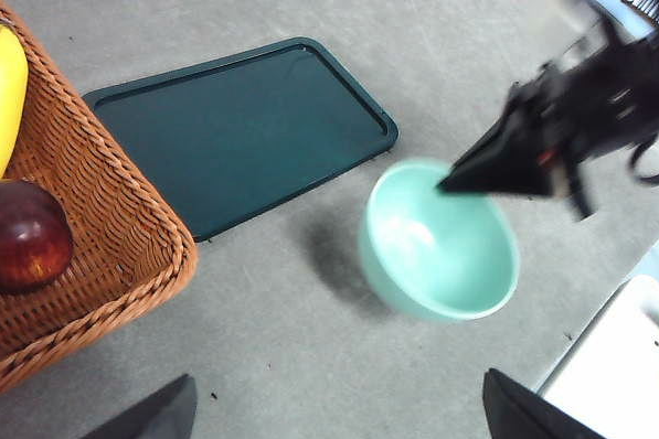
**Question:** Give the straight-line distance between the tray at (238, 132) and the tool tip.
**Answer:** 37.8 cm

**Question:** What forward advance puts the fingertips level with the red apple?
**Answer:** 16.6 cm

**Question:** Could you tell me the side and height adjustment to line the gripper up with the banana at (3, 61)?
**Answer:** left 22.3 cm, then up 8.2 cm

